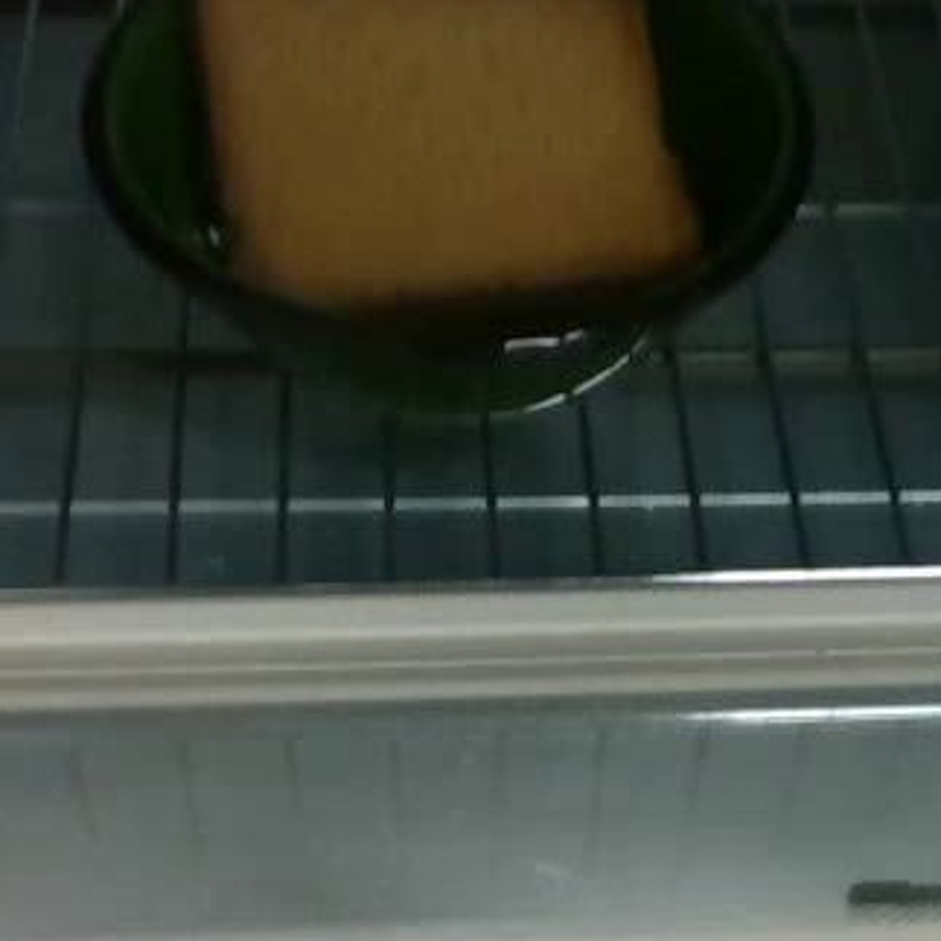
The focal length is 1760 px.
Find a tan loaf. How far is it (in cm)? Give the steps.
Position in the image: (418, 147)
Endpoints: (217, 150), (665, 150)
Size in the image = 665 - 217 = 448 px
Actual size ≈ 9.6 cm
Depth = focal length * actual size / size in the image = 1760 * 9.6 / 448 = 37.7 cm
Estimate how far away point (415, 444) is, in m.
0.438
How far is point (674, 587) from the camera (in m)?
0.380
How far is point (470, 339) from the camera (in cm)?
33.8
